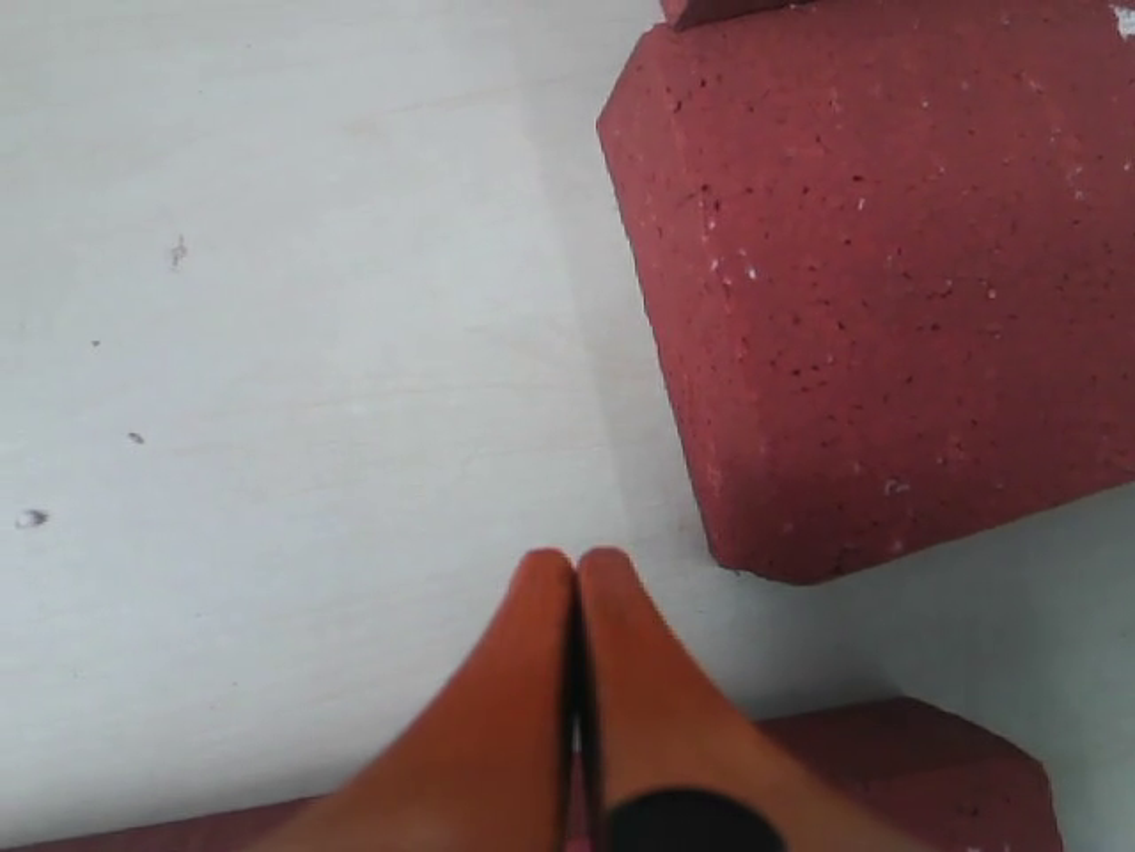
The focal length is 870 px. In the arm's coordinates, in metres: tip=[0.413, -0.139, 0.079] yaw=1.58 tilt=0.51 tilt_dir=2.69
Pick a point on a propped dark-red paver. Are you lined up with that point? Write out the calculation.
Propped dark-red paver: pixel (876, 194)
Going straight down, the gripper lands at: (481, 555)
Offset right in the image ≈ 0.074 m
Offset up in the image ≈ 0.078 m
Image right, in the arm's axes = (cos(yaw), sin(yaw)) = (cos(1.58), sin(1.58)) = (-0.009, 1.000)
Image up, in the arm's axes = (-sin(yaw), cos(yaw)) = (-1.000, -0.009)
Move = offset right × image right + offset up × image up = 0.074 × (-0.009, 1.000) + 0.078 × (-1.000, -0.009) = (-0.079, 0.073) m
Target = tip + move = (0.413, -0.139) + (-0.079, 0.073) = (0.334, -0.066) m
Distance to move = √((-0.079)² + 0.073²) = 0.108 m
Lined up (within 0.02 m)? 0.108 ≥ 0.02, so no
